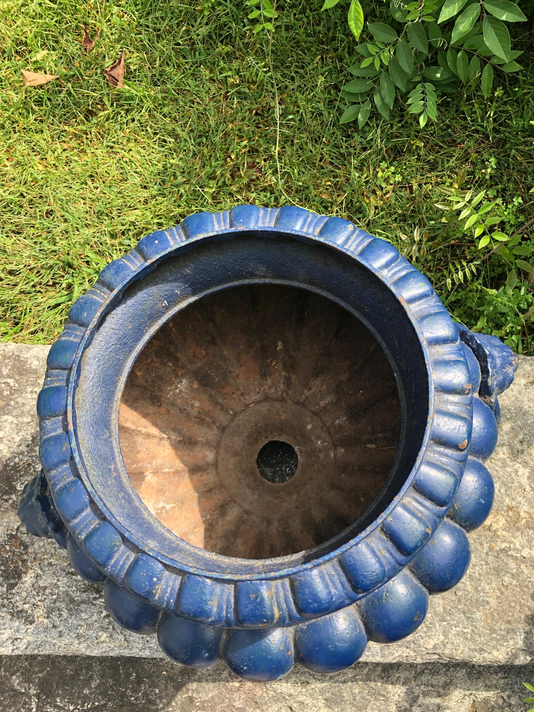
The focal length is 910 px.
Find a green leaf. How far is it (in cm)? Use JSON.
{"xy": [496, 37], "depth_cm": 118.6}
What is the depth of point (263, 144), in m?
1.350
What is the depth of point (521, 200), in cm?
130.5
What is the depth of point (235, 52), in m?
1.365
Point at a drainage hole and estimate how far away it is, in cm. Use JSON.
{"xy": [277, 461], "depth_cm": 114.6}
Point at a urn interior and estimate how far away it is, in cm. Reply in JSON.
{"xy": [246, 396], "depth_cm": 114.6}
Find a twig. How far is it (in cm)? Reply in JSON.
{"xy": [275, 104], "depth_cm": 134.6}
